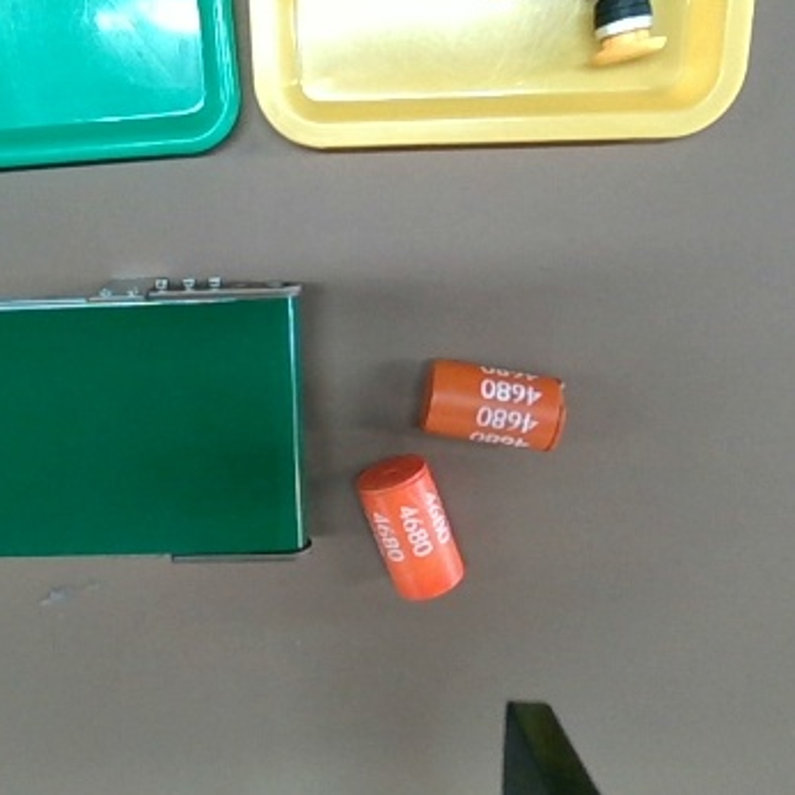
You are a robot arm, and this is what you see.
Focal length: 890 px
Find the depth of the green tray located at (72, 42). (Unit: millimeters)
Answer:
503mm
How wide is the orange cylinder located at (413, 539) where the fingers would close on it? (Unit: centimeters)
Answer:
4.4cm
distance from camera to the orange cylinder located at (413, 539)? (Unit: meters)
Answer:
0.528m
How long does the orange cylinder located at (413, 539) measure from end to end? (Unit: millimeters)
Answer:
87mm
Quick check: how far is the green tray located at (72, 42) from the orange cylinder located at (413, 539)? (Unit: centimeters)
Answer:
34.9cm
